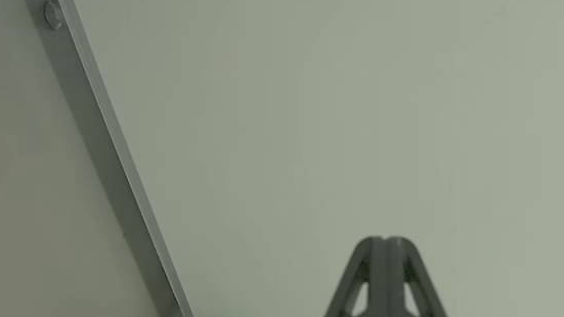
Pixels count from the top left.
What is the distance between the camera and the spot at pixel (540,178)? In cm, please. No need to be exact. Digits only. 65
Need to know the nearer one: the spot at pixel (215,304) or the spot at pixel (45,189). spot at pixel (45,189)
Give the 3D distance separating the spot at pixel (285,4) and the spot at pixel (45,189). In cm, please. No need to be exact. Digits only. 40
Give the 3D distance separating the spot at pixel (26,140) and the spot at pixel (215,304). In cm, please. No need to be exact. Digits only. 40
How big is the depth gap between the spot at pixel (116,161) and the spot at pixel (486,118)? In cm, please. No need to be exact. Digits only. 26
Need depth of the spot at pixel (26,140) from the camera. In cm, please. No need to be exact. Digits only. 71
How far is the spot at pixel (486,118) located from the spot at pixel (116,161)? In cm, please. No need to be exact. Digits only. 60
